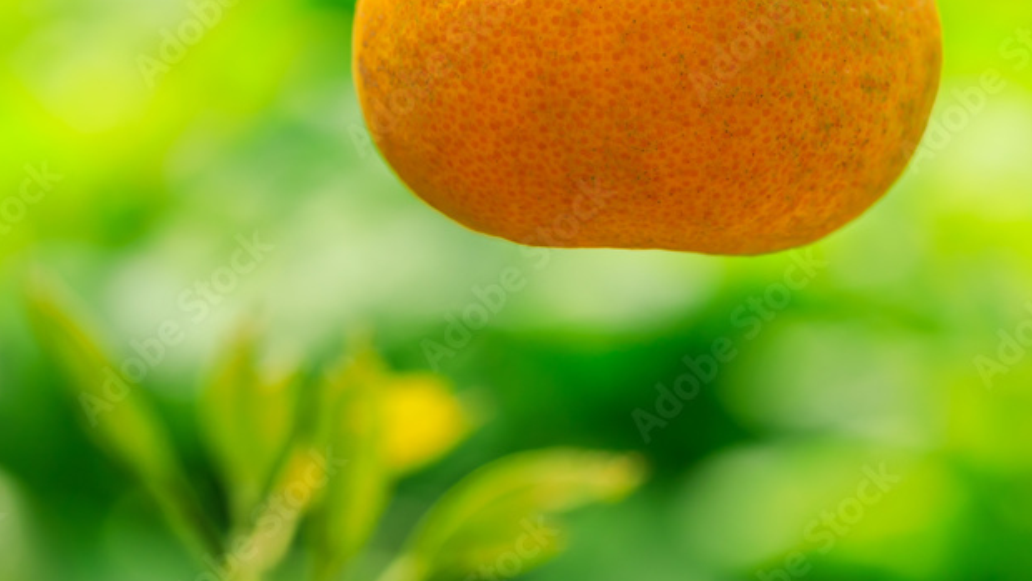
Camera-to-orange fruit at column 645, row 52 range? 0.214 m or so.
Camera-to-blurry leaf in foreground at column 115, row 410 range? 0.302 m or so.
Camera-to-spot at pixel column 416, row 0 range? 0.223 m or so.
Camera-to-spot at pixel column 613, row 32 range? 0.213 m or so.
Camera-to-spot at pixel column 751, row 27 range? 0.215 m or so.
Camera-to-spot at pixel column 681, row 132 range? 0.217 m or so.
